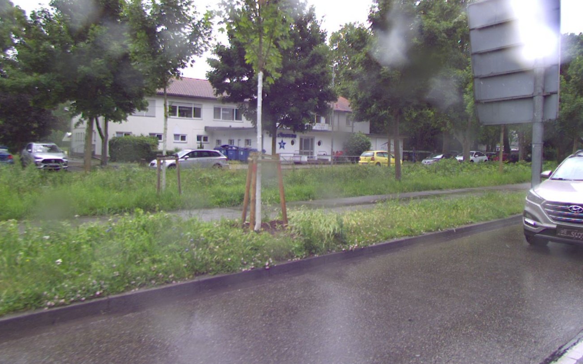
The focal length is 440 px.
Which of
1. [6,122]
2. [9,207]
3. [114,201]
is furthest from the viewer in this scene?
[6,122]

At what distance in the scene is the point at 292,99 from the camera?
845 inches

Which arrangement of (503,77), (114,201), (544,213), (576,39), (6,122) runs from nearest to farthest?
(544,213)
(114,201)
(503,77)
(6,122)
(576,39)

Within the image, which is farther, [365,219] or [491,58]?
[491,58]

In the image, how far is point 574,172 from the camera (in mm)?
9012

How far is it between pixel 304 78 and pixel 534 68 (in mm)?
11049

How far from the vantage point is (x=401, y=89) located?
16.5 metres

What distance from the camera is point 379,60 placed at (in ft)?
49.3

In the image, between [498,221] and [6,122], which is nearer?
[498,221]

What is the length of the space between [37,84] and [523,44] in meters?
17.0

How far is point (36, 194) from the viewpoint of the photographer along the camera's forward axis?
31.9ft

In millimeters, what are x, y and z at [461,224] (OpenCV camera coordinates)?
(3415, 802, 9107)

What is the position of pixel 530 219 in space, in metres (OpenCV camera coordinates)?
(3.94, 0.59, 7.50)

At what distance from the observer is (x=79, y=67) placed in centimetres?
1547

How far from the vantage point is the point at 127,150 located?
36.0 meters

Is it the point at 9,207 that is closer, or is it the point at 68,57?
the point at 9,207

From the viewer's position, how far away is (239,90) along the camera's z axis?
21209 millimetres

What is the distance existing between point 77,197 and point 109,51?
24.6 ft

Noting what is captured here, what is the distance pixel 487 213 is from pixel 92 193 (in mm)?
9004

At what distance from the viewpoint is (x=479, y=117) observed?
54.3 ft

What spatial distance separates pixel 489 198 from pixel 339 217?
22.9 feet

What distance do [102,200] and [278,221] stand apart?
15.6ft

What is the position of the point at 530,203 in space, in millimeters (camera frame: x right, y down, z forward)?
(3966, 335, 7521)
